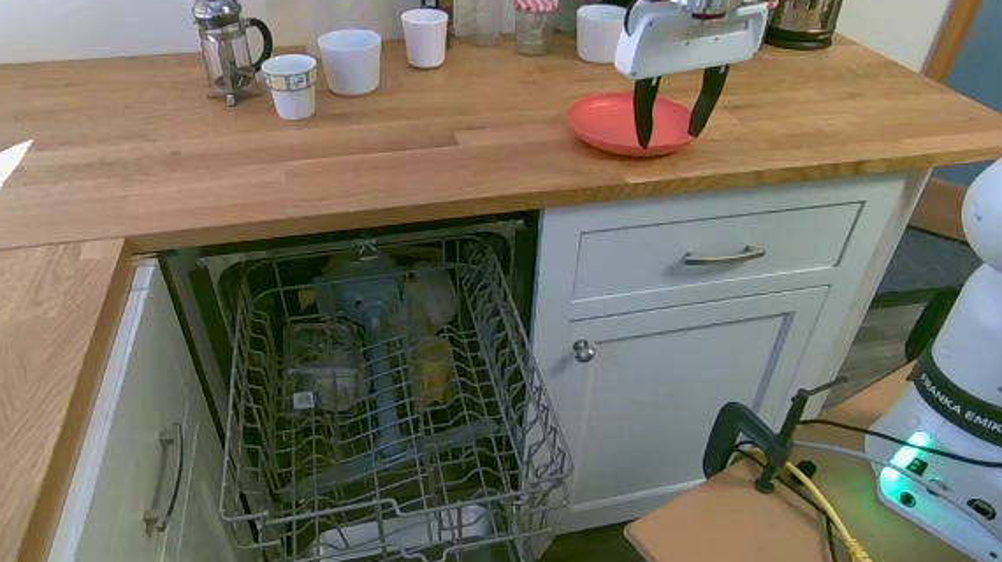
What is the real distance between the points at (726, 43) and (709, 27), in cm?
3.8
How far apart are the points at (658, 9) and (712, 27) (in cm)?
8.9
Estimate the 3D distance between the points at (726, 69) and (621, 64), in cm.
15.9
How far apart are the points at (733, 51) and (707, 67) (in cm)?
3.7
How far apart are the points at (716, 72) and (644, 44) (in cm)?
13.7
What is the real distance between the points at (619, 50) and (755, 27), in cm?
17.8
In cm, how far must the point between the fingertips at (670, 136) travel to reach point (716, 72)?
9.3
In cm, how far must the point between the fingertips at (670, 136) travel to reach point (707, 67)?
9.3
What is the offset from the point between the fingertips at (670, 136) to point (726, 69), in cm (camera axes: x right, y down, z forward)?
5.7, -7.4, -4.2
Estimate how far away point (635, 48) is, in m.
0.759
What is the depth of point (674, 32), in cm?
77.1
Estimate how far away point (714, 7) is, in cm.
74.3
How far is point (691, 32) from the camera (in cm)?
78.1
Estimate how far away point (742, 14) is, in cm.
79.4
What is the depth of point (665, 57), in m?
0.782
